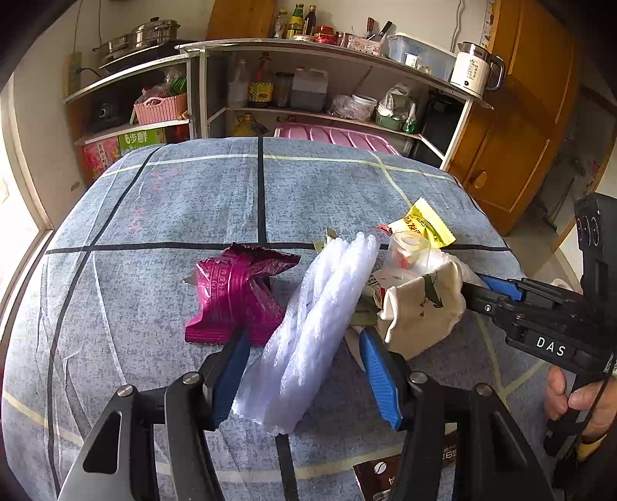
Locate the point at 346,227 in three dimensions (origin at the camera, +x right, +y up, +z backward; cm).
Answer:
(3.7, 3.8, -20.9)

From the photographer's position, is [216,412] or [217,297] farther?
[217,297]

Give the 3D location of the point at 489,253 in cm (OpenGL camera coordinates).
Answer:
(22.3, 2.0, -22.3)

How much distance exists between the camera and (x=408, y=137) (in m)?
1.05

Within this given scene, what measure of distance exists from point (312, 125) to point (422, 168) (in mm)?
830

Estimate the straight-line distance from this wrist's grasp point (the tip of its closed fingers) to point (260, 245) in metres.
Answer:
0.08

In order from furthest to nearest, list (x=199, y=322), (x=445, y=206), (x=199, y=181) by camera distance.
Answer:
(x=445, y=206) > (x=199, y=181) > (x=199, y=322)

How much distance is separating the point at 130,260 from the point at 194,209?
7.5 centimetres

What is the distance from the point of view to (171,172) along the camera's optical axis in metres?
0.23

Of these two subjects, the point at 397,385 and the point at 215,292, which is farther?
the point at 215,292

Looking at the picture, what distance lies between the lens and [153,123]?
0.64m

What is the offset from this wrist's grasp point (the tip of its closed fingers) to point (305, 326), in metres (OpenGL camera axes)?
(0.000, 0.008, 0.023)

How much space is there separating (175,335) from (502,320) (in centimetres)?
20.5

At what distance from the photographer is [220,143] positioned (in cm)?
28.3

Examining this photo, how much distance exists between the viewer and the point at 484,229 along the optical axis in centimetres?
25.0

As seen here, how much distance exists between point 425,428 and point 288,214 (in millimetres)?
191

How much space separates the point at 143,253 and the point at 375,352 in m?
0.18

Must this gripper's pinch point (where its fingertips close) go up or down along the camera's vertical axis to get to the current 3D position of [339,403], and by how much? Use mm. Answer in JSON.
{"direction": "down", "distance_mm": 38}

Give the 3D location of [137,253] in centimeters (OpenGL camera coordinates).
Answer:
(-13.5, 1.3, -15.4)

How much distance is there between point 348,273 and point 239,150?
0.824 feet

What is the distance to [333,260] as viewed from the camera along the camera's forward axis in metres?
0.12

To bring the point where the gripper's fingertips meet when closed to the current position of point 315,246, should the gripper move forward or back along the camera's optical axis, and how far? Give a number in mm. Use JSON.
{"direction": "forward", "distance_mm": 57}

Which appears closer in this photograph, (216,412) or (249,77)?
(216,412)

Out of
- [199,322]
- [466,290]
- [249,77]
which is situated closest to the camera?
[199,322]

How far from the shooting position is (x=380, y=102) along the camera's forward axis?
895mm

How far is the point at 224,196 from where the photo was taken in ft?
0.70

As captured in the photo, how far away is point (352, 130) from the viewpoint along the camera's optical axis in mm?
995
